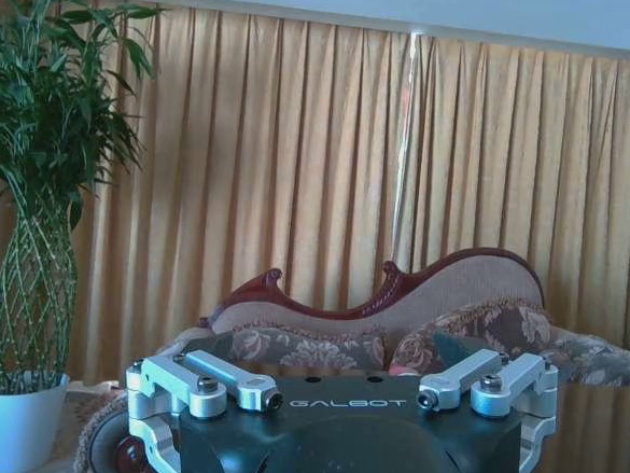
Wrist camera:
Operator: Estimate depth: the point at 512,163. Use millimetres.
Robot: 2735 millimetres.
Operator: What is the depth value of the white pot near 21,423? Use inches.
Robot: The camera is 67.3 inches from the white pot near 21,423.
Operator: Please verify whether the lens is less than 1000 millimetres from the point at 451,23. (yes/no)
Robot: No.
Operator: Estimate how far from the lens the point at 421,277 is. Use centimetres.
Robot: Approximately 210.6 centimetres.
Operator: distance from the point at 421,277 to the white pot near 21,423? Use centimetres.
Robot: Close to 186.4 centimetres.
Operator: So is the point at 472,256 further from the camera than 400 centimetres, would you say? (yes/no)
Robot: No.
